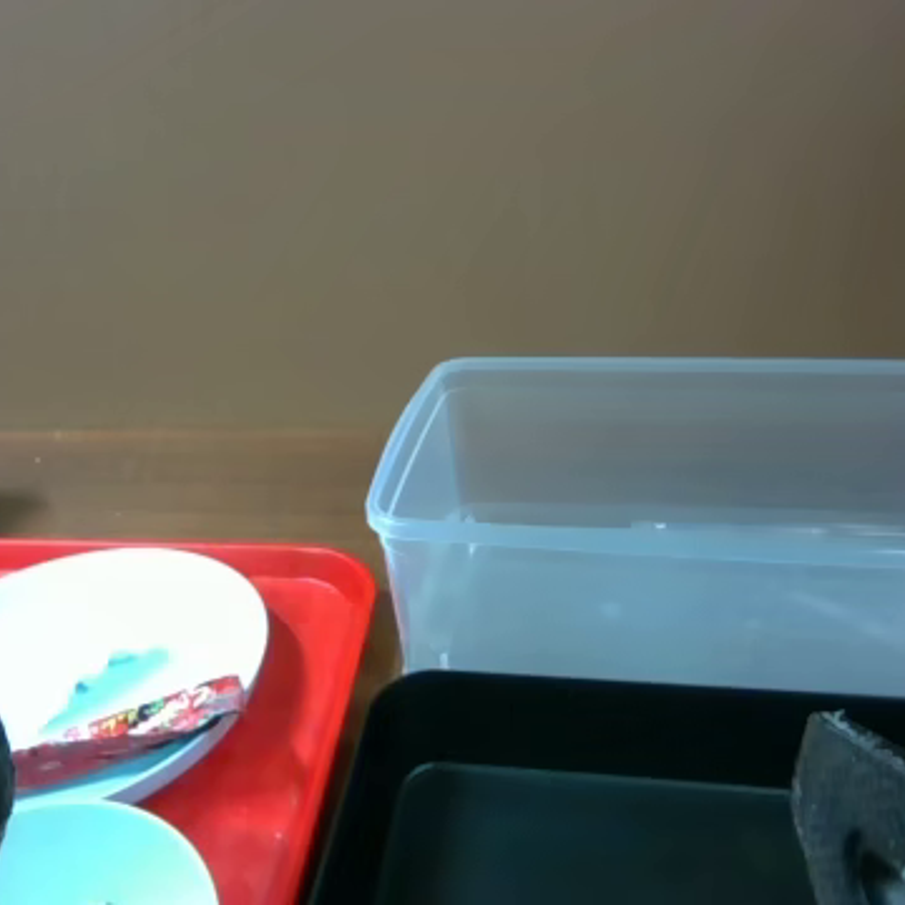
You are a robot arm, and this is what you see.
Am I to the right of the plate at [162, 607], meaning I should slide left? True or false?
True
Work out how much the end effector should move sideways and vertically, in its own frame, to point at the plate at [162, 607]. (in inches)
5.0 inches left, 7.1 inches down
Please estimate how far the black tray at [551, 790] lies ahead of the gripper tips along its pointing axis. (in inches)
6.3 inches
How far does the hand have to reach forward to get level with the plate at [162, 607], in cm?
28.1 centimeters
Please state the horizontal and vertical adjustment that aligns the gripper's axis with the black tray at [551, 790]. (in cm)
5.7 centimeters right, 17.8 centimeters down
